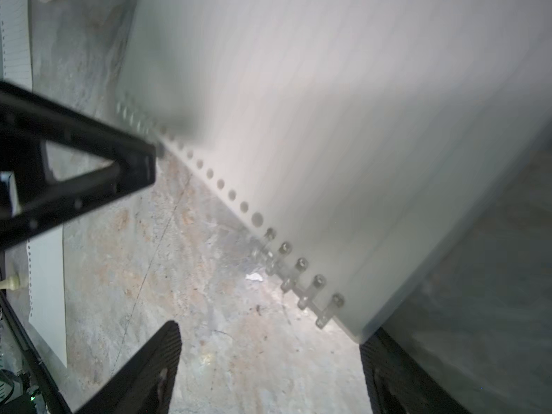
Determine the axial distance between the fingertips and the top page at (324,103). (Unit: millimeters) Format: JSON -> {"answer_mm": 41}
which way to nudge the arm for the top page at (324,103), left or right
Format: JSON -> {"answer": "right"}
